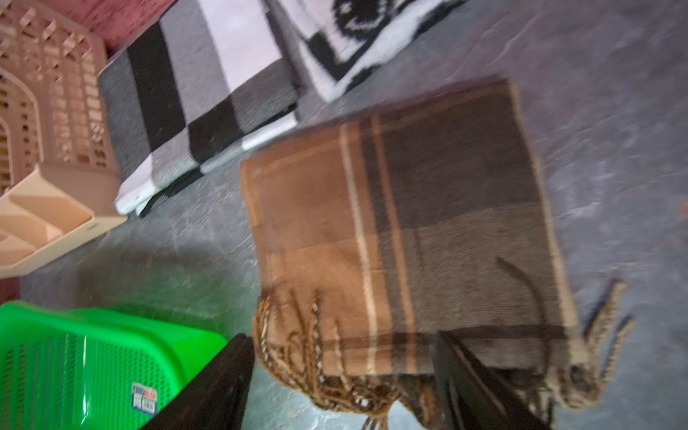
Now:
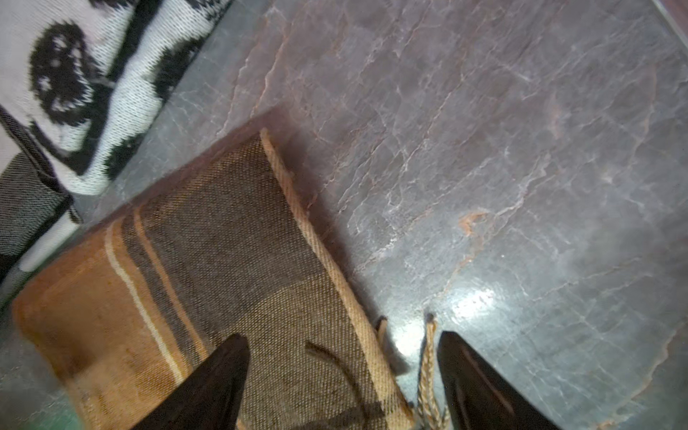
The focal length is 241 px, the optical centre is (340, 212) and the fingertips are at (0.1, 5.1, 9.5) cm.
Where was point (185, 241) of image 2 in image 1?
[414, 148]
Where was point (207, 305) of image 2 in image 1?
[416, 203]
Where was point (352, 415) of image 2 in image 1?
[533, 329]
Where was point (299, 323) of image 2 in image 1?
[496, 241]
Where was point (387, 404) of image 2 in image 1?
[571, 331]
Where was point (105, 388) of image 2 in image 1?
[290, 250]
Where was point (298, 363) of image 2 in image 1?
[484, 275]
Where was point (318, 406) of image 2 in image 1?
[496, 314]
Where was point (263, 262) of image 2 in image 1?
[481, 182]
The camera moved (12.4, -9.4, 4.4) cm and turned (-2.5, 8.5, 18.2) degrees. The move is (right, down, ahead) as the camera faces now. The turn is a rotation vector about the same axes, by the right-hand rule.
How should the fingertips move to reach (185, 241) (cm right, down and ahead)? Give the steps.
In image 1: (414, 148)
Lens distortion: small
Corrected for the turn = (414, 148) rotated by (2.5, -8.5, -18.2) degrees = (353, 124)
Shift in x = 353 - 185 = 168 px
Pixels from centre = 353 - 340 = 13 px
Depth = (focal length · move right - pixels from centre · move ahead) / shift = (241 · 12.4 - 13 · 4.4) / 168 = (2988.4 - 57.2) / 168 = 2931.2 / 168 = 17.4 cm
Right of the camera = (x - centre x) · depth / focal length = (185 - 340) · 17.4 / 241 = -11.2 cm
Down from the camera = (y - centre y) · depth / focal length = (241 - 212) · 17.4 / 241 = 2.1 cm
From the fingertips = (right, down, depth) - fingertips = (-11.2, 2.1, 17.4) - (0.1, 5.1, 9.5) = (-11.3, -3.0, 7.9) cm
Would the fingertips close on that exact spot? no
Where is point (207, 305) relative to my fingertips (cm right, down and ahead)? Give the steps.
In image 1: (416, 203)
Lens distortion: small
Corrected for the turn = (416, 203) rotated by (2.5, -8.5, -18.2) degrees = (371, 176)
Shift in x = 371 - 207 = 164 px
Pixels from centre = 371 - 340 = 31 px
Depth = (focal length · move right - pixels from centre · move ahead) / shift = (241 · 12.4 - 31 · 4.4) / 164 = (2988.4 - 136.4) / 164 = 2852 / 164 = 17.4 cm
Right of the camera ≈ -9.6 cm
Down from the camera ≈ 6.3 cm
From the fingertips = (right, down, depth) - fingertips = (-9.6, 6.3, 17.4) - (0.1, 5.1, 9.5) = (-9.7, 1.2, 7.9) cm
Would the fingertips close on that exact spot? no
